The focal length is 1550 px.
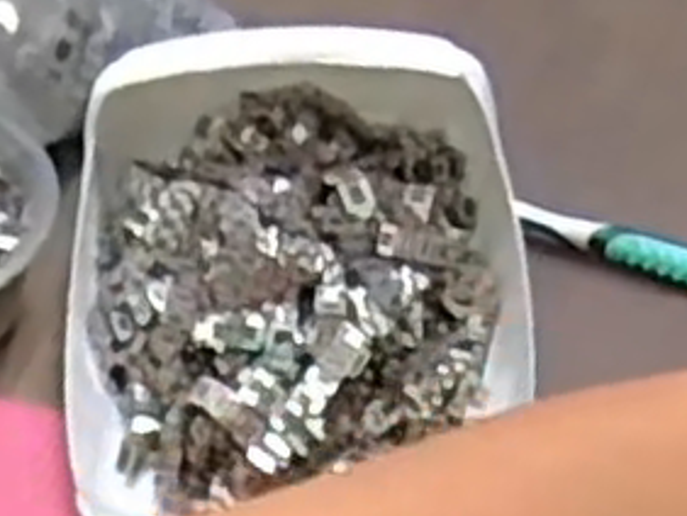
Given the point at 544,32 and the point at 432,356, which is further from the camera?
the point at 544,32

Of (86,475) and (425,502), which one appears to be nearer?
(425,502)

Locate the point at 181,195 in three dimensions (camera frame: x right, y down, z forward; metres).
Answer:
(-0.055, -0.021, 0.537)

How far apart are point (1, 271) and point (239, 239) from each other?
0.081m

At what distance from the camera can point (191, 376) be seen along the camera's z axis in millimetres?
505

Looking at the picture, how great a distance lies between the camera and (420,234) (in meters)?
0.549

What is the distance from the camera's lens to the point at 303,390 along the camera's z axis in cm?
50.0

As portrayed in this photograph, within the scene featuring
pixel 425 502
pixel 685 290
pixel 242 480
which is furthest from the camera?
pixel 685 290

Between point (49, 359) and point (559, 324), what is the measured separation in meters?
0.191

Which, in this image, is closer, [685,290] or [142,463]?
[142,463]

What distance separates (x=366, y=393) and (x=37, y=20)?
0.688 ft

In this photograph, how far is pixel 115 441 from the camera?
516 mm

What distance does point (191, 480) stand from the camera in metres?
0.495

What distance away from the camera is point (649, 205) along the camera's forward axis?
61.1 cm

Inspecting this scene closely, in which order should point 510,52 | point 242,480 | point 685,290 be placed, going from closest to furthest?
point 242,480
point 685,290
point 510,52

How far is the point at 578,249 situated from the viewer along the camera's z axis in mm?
596

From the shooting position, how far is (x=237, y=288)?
50.9cm

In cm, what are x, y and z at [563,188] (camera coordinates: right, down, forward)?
(8.7, -2.8, 61.1)

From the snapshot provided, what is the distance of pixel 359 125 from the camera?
0.586 meters

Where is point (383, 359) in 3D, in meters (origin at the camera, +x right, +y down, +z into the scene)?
(0.013, 0.034, 0.517)

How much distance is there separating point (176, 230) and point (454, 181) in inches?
4.69

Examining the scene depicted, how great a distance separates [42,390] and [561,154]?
0.228m

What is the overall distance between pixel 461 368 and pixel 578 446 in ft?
0.534
